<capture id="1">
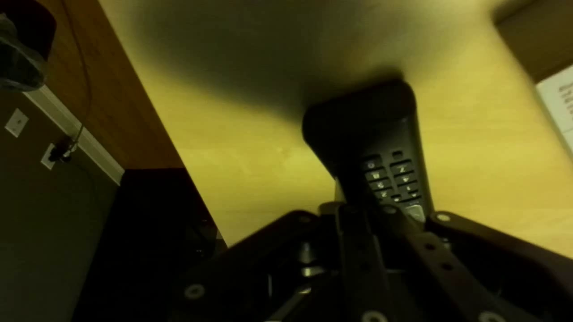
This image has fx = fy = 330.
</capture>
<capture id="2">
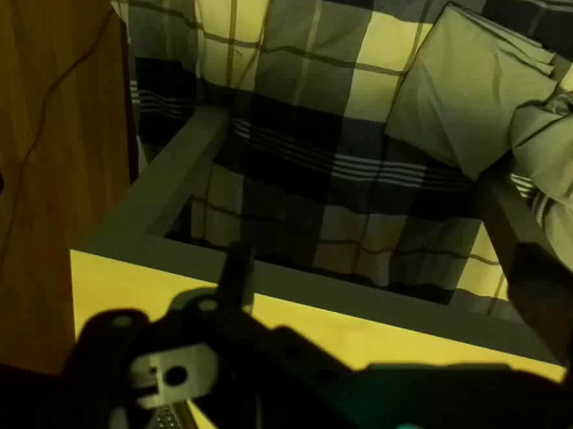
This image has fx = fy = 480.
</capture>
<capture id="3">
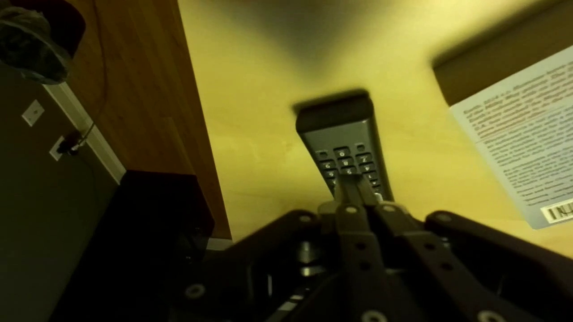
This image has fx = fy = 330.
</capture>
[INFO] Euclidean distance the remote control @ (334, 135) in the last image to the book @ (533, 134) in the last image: 11 cm
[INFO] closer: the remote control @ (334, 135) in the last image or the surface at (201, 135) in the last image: The remote control @ (334, 135) in the last image
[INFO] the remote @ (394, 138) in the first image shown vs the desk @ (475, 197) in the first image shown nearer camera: The remote
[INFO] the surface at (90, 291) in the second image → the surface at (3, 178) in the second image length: 149 cm
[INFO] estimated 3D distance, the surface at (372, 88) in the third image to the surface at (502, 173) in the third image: 10 cm
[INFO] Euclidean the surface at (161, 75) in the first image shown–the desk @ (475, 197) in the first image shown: 22 cm
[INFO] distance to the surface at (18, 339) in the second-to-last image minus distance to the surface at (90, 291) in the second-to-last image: 174 cm
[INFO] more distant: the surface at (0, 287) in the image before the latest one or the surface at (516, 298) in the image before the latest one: The surface at (0, 287) in the image before the latest one
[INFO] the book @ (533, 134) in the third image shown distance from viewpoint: 19 cm
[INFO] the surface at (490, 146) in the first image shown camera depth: 19 cm
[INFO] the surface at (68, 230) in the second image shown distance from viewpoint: 178 cm
